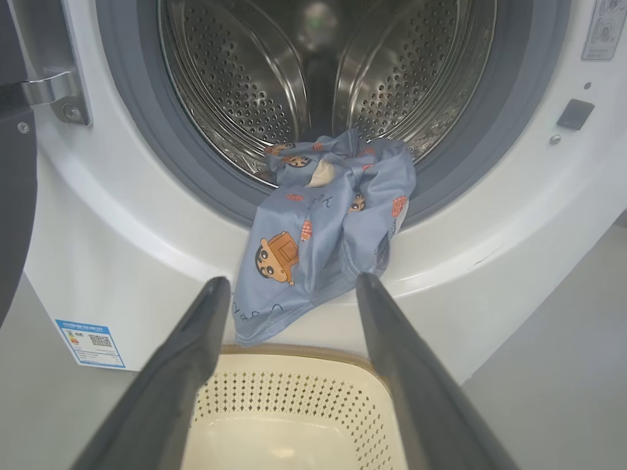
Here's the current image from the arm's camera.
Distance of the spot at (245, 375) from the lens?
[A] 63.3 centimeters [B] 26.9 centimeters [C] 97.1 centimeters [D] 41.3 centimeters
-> [D] 41.3 centimeters
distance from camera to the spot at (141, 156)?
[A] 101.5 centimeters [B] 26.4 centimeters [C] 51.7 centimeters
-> [B] 26.4 centimeters
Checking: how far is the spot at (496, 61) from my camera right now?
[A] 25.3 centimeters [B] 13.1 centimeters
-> [A] 25.3 centimeters
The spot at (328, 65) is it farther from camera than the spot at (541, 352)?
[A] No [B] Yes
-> [A] No
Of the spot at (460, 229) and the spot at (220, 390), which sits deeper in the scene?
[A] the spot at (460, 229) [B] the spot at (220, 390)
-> [B] the spot at (220, 390)
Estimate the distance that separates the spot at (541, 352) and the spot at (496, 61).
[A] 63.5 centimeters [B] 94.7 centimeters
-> [A] 63.5 centimeters
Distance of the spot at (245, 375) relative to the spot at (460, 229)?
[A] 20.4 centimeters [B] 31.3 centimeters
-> [B] 31.3 centimeters
